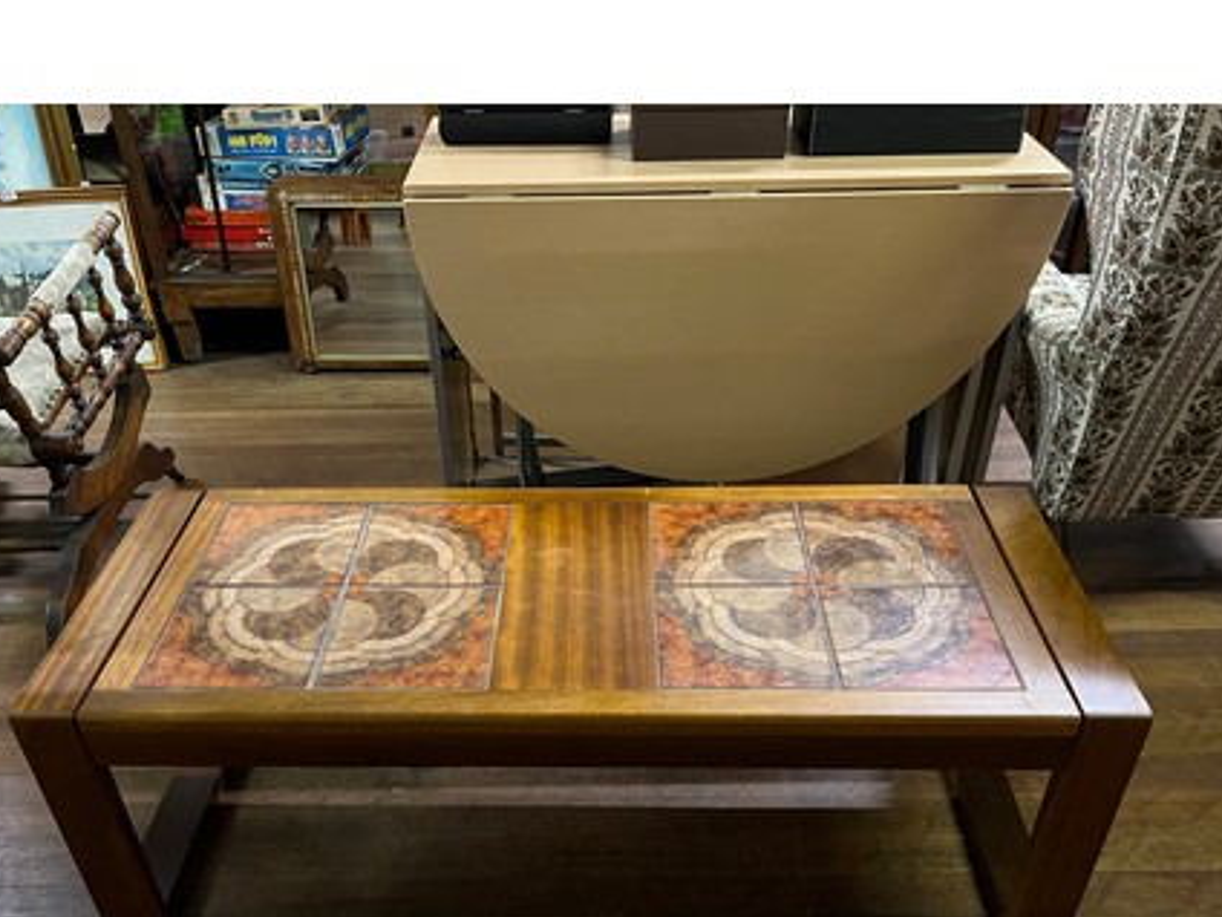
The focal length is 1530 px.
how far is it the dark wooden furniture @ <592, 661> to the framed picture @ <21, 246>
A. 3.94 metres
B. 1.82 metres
B
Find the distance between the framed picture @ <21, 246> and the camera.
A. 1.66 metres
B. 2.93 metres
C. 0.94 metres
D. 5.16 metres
B
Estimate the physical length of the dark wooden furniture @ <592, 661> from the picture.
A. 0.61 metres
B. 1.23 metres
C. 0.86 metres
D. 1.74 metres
B
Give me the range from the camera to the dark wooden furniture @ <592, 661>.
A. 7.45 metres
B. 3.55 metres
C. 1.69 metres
C
